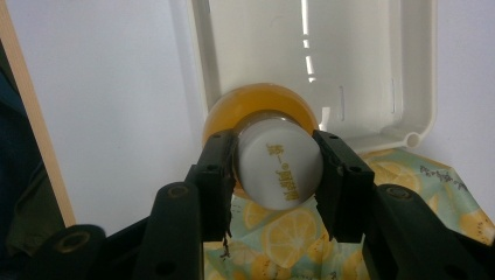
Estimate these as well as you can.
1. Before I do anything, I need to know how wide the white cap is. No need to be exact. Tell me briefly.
That'd be about 3 cm.
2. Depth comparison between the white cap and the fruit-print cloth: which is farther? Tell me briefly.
I'd go with the fruit-print cloth.
